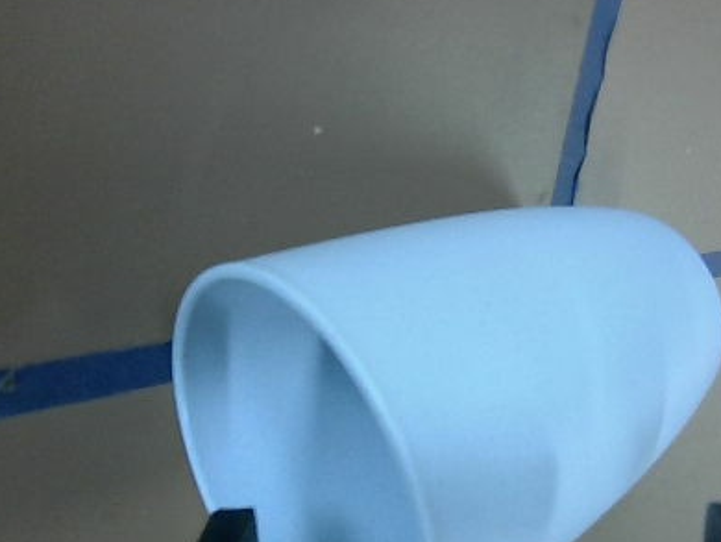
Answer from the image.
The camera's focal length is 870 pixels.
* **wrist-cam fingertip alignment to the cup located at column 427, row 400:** left: 10 mm and up: 32 mm
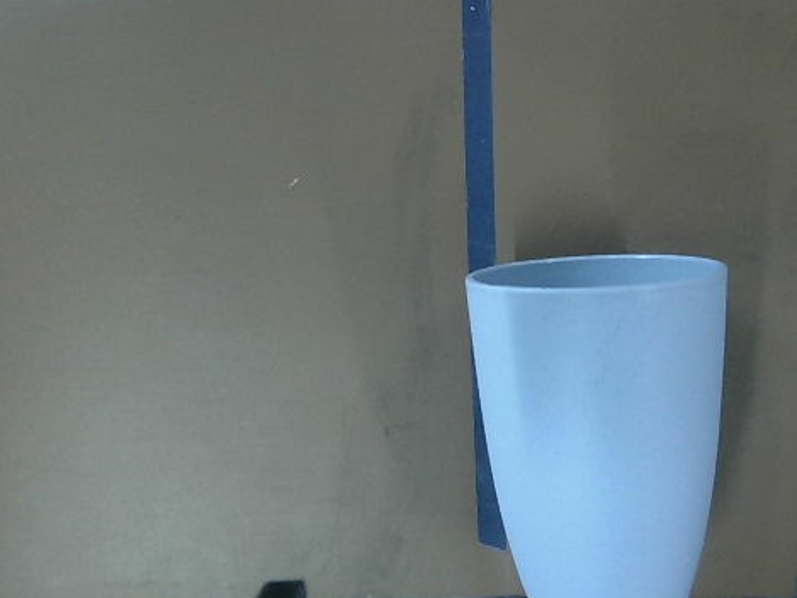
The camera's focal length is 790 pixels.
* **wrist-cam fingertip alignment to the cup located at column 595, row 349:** right: 16 mm and up: 42 mm
